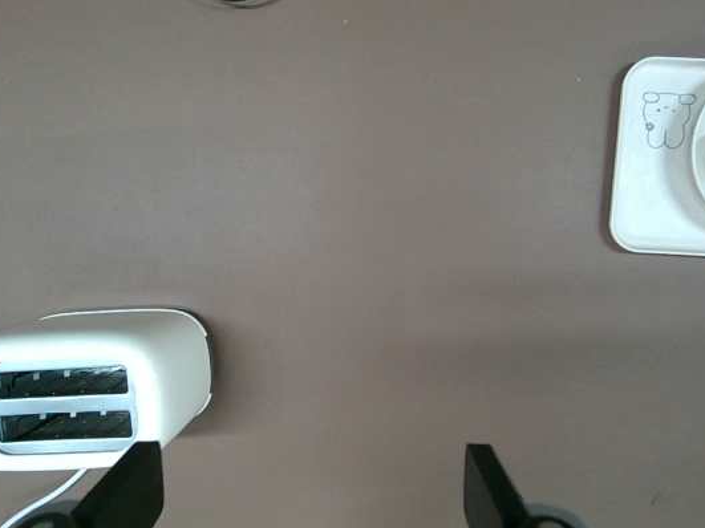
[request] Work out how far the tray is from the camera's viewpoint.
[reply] 24.0in from the camera.
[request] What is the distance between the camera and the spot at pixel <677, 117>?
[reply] Around 23.9in.
